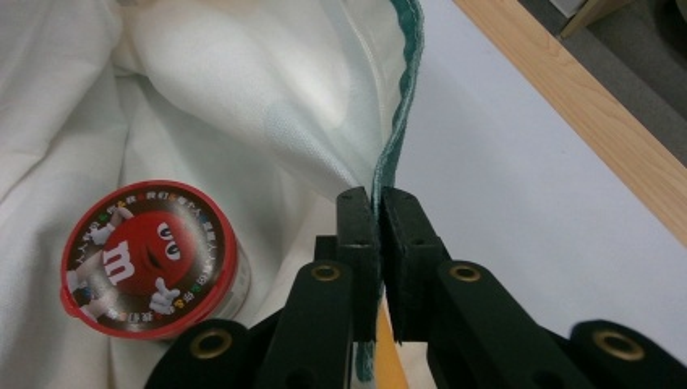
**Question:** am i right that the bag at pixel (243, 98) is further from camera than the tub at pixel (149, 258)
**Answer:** Yes.

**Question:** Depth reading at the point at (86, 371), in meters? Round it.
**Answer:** About 0.17 m.

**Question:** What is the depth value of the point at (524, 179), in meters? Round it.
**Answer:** About 0.27 m.

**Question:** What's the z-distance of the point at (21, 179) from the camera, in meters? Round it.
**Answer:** About 0.19 m.

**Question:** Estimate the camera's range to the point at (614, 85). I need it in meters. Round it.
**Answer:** About 1.17 m.

